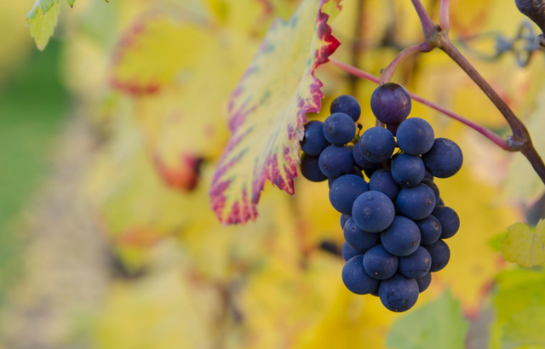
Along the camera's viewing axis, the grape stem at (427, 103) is twenty-nine centimetres out.
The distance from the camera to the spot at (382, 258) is twenty-six centimetres.
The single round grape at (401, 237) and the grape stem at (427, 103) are seven centimetres apart.
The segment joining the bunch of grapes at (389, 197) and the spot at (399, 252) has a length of two centimetres.
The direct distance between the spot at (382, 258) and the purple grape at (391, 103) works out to six centimetres.
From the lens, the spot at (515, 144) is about twenty-eight centimetres away.
